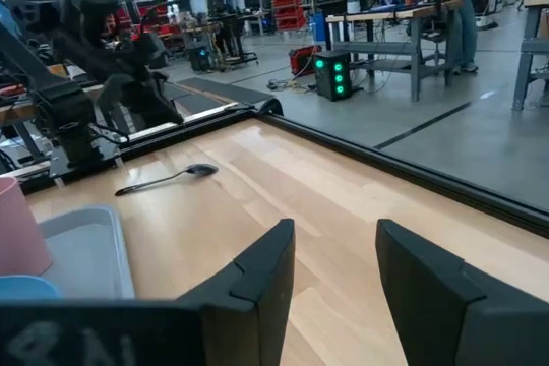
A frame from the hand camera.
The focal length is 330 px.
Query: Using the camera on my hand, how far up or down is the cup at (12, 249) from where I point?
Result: Down 13.6 centimeters.
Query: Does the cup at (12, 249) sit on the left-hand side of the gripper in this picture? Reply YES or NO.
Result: YES.
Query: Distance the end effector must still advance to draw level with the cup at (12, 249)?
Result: 20.2 centimeters.
